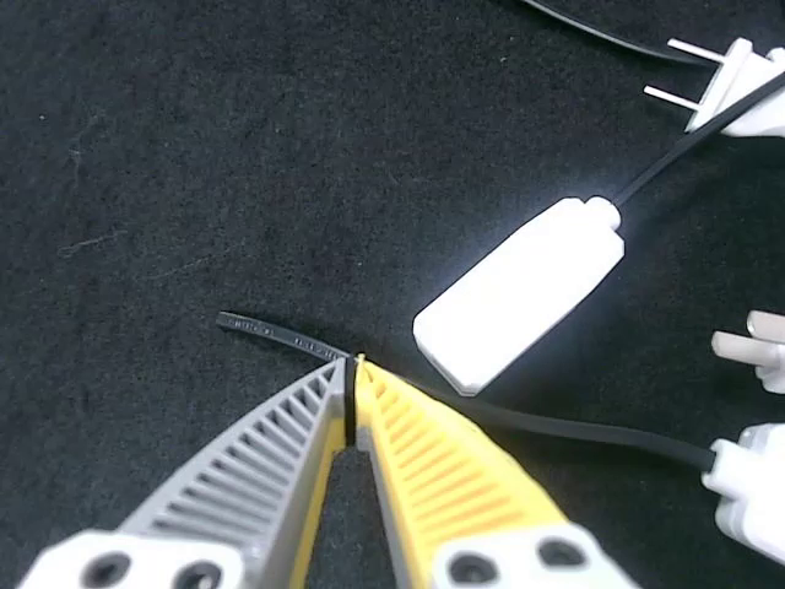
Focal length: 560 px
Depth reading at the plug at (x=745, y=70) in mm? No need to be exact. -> 144
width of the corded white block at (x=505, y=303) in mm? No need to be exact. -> 21
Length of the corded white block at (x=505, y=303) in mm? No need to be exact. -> 55
